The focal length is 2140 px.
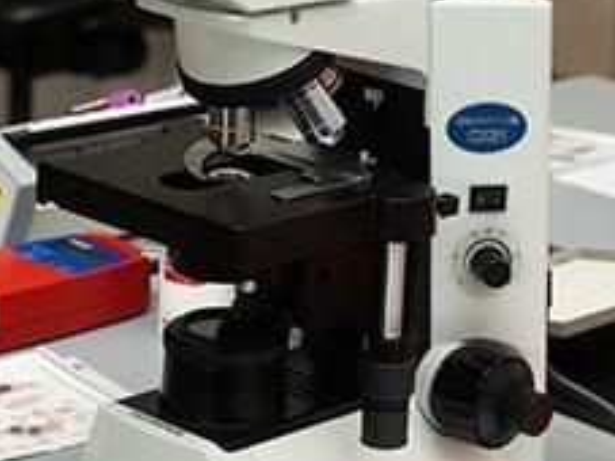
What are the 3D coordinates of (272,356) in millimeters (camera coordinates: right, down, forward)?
(-24, 84, 1438)

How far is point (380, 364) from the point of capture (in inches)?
55.9

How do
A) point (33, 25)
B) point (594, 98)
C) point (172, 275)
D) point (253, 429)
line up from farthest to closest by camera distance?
point (33, 25) > point (594, 98) > point (172, 275) > point (253, 429)

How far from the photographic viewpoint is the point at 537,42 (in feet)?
4.90

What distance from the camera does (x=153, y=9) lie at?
4.51 ft

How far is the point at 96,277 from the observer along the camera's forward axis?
184 cm

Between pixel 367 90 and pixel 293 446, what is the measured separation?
0.83 ft

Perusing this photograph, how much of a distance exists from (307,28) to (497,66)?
174 mm

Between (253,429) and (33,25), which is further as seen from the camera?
(33,25)

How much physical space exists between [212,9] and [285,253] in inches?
6.2

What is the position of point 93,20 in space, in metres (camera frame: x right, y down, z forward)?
(-0.36, -0.36, 3.71)

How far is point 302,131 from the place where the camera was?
1.44 m

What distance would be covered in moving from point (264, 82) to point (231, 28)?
0.05m

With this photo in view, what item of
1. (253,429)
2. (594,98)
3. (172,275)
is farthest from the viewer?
(594,98)

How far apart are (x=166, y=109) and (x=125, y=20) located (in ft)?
6.06

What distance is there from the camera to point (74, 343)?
5.97 ft

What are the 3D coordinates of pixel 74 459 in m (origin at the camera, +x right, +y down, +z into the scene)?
(-0.17, 0.17, 1.60)

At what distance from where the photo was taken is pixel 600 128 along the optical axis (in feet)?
8.40

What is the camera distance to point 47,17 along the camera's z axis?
3.61 meters

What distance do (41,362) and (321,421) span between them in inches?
15.7

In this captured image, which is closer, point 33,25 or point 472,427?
point 472,427

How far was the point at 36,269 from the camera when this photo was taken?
1842 millimetres

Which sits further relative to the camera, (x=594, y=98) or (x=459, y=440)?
(x=594, y=98)
